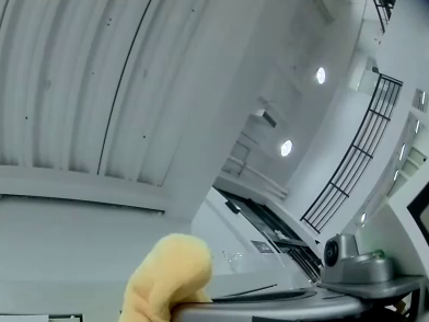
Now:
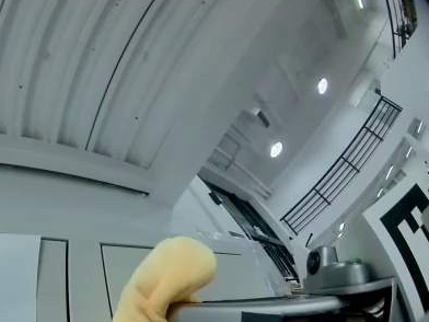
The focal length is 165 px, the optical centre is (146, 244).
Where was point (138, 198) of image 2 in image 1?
[154, 217]
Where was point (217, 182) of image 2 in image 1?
[231, 189]
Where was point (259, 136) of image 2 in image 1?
[267, 136]
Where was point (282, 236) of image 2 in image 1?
[305, 236]
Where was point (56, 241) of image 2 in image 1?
[68, 318]
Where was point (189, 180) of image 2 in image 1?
[205, 192]
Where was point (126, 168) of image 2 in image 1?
[139, 188]
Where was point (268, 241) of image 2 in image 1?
[291, 244]
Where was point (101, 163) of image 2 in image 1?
[114, 186]
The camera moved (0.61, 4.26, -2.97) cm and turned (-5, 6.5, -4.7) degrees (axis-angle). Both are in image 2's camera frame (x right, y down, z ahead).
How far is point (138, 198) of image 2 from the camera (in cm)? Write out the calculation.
Same point in image 1: (154, 217)
Lens distortion: small
Corrected for the turn = (154, 217) rotated by (5, -6.5, 4.7) degrees = (138, 202)
Parallax in y = 202 - 198 = 4 px, too small to triangulate
Estimated depth ≈ 116.7 cm
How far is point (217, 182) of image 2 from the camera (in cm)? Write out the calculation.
Same point in image 1: (231, 189)
Lens distortion: too large to triangulate
Estimated depth ≈ 404.1 cm
